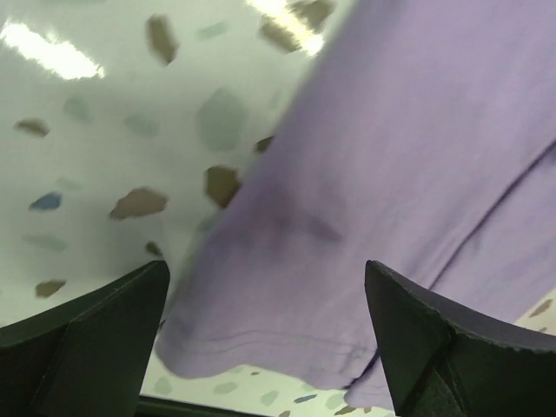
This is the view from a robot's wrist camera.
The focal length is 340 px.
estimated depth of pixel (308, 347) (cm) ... 20.7
